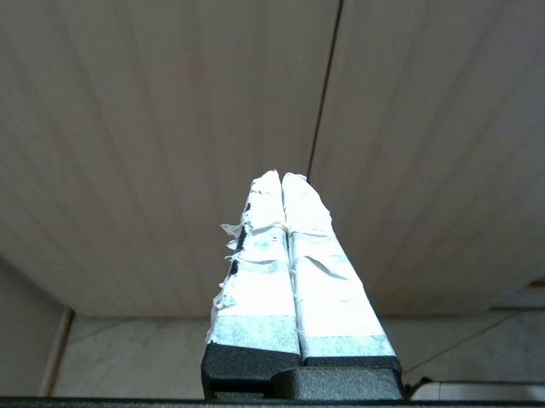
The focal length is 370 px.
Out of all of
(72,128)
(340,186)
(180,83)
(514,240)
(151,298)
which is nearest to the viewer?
(180,83)

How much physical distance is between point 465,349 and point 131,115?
815mm

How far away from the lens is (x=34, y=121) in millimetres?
305

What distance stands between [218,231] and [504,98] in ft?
1.06

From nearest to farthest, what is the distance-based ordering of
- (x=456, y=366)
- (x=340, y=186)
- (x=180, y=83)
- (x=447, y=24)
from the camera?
(x=447, y=24)
(x=180, y=83)
(x=340, y=186)
(x=456, y=366)

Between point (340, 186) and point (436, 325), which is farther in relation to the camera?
point (436, 325)

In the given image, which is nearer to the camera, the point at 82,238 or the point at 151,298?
the point at 82,238

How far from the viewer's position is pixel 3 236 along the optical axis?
0.47 metres

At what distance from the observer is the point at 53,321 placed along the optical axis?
2.367 feet

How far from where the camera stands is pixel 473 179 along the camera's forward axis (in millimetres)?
398

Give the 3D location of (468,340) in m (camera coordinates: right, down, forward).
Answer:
(0.417, 0.292, 0.807)

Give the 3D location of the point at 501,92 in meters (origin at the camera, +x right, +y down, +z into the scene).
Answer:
(0.180, -0.089, 0.302)

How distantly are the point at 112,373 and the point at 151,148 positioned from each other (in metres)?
0.59

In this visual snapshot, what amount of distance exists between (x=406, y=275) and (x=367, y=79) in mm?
406

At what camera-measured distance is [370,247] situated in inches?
20.34

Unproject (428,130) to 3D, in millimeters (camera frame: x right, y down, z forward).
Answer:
(136, -65, 334)

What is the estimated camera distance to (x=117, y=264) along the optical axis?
538mm

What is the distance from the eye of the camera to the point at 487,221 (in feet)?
1.55

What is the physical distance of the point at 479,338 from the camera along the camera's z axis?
0.81 metres

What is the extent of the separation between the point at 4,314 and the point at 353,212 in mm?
582

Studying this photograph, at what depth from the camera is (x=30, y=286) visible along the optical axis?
2.127 ft

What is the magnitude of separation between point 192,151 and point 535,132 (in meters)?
0.31

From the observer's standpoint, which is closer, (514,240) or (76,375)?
(514,240)
